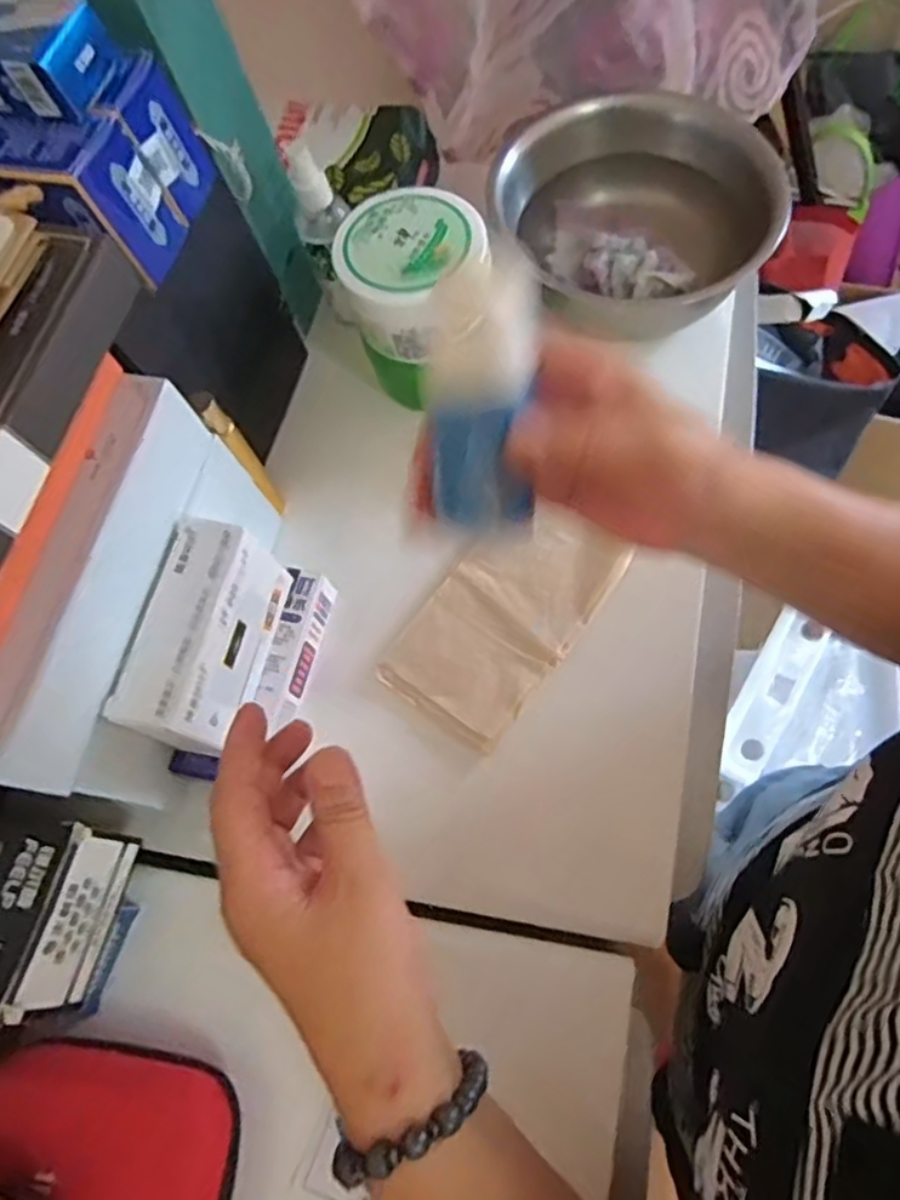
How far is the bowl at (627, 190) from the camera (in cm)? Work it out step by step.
Endpoints: (488, 212), (791, 212)
Real size ≈ 22.5 cm
Size in the image = 791 − 488 = 303 px
Focal length ≈ 720 px
Depth = focal length × real size / size in the image = 720 × 22.5 / 303 = 53.5 cm
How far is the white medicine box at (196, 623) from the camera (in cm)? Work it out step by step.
Endpoints: (246, 530), (160, 741)
Real size ≈ 12.4 cm
Size in the image = √((246 − 160)² + (741 − 530)²) = 228 px
Depth = focal length × real size / size in the image = 720 × 12.4 / 228 = 39.2 cm
